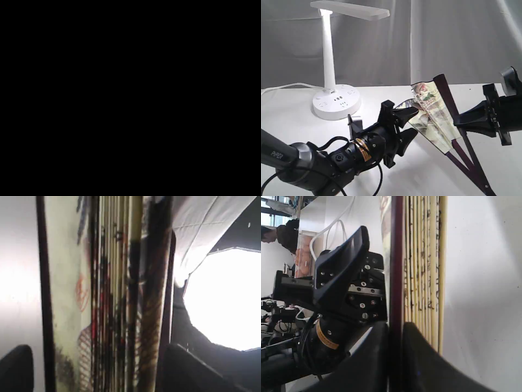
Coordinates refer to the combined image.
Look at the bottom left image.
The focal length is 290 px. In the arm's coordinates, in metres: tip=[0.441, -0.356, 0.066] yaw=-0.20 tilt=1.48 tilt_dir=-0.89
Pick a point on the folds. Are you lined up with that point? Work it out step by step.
Folds: pixel (111, 309)
Where the gripper would land if it went straight down: (64, 362)
Offset right in the image ~ 0.033 m
Offset up in the image ~ -0.011 m, ignoring height (the point only appears above the landing spot because of the viewpoint)
Image right, in the arm's axes = (cos(yaw), sin(yaw)) = (cos(-0.20), sin(-0.20)) = (0.980, -0.199)
Image up, in the arm's axes = (-sin(yaw), cos(yaw)) = (0.199, 0.980)
Move = offset right * image right + offset up * image up = 0.033 * (0.980, -0.199) + (-0.011) * (0.199, 0.980) = (0.030, -0.017) m
Target = tip + move = (0.441, -0.356) + (0.030, -0.017) = (0.471, -0.373) m
Length of the move = sqrt(0.030**2 + (-0.017)**2) = 0.034 m
Lined up (within 0.02 m)? 0.034 >= 0.02, so no
